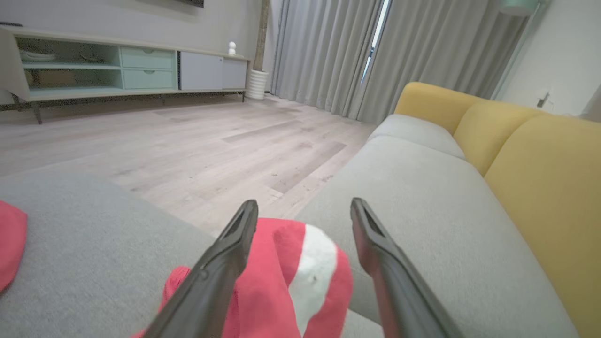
I need the depth offset of the spot at column 197, row 29 relative to the spot at column 560, row 226, please. Reply in plain English. Relative to the camera, the spot at column 197, row 29 is deeper than the spot at column 560, row 226 by 1.73m.
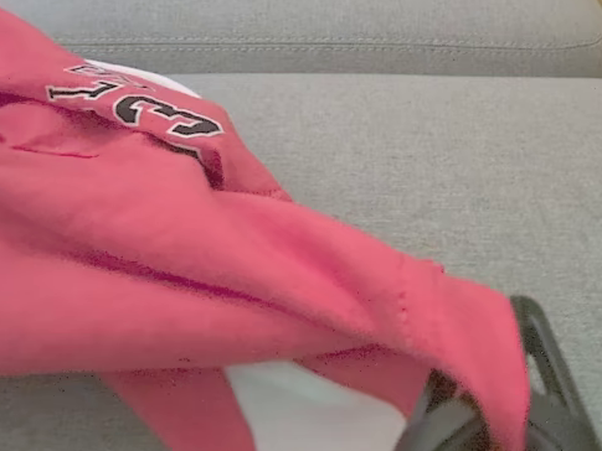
I need the depth offset of the garment seen at column 6, row 232 relative to the spot at column 327, row 382, please. Reply in plain English. Relative to the camera, the garment seen at column 6, row 232 is deeper than the spot at column 327, row 382 by 0.04m.
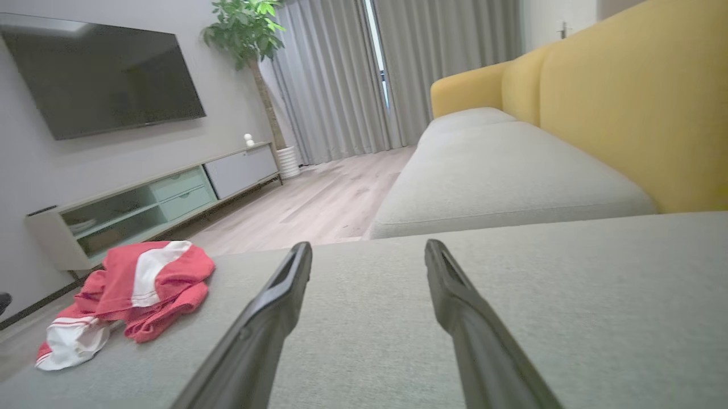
I need the depth offset of the TV console seen at column 148, row 199 relative to the garment seen at column 136, row 290, please. Reply in plain English. Relative to the camera, the TV console seen at column 148, row 199 is deeper than the garment seen at column 136, row 290 by 1.51m.
